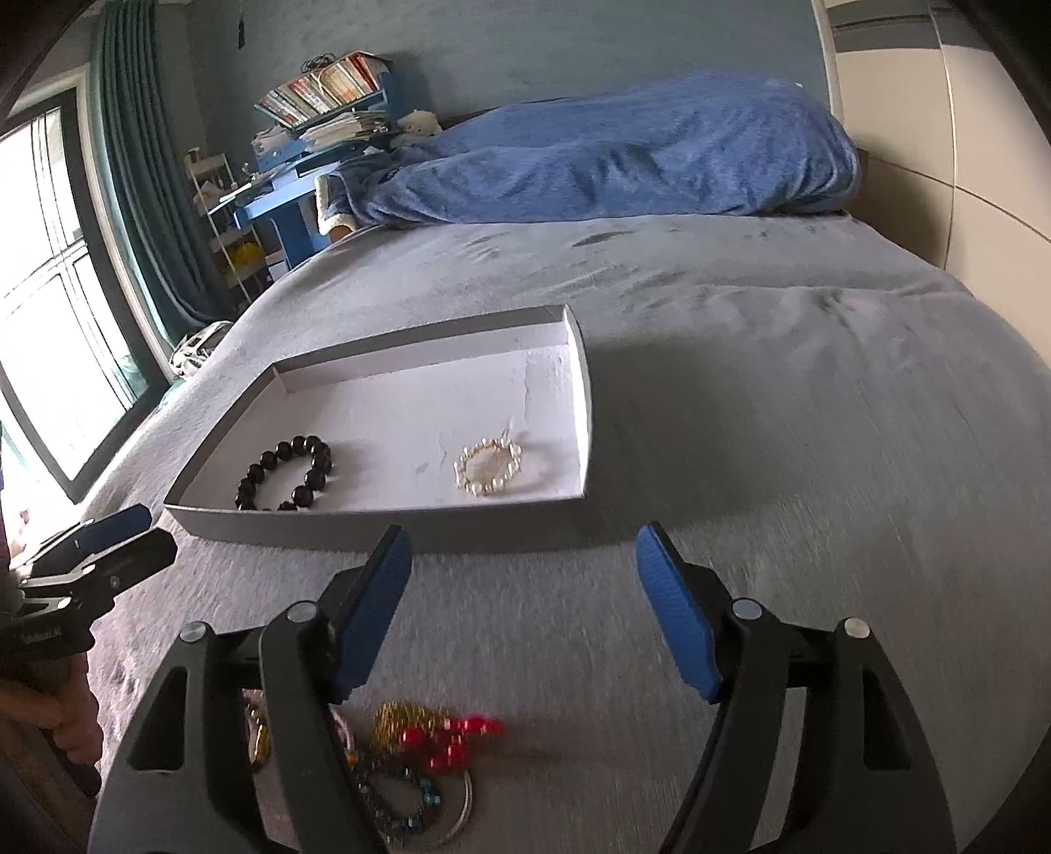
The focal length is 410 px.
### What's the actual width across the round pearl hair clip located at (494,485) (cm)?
To fit around the round pearl hair clip located at (494,485), the fingers should spread 3.8cm.

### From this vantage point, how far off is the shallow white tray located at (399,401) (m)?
The camera sees the shallow white tray located at (399,401) at a depth of 0.300m.

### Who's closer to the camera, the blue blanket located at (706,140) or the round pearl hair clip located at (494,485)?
Comparing how far the blue blanket located at (706,140) and the round pearl hair clip located at (494,485) are from the camera, the nearer is the round pearl hair clip.

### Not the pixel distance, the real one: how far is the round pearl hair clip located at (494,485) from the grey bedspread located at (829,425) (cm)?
The real-world distance between the round pearl hair clip located at (494,485) and the grey bedspread located at (829,425) is approximately 20.9cm.

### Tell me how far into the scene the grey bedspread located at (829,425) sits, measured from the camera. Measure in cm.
Looking through the camera, the grey bedspread located at (829,425) is about 19.8cm away.

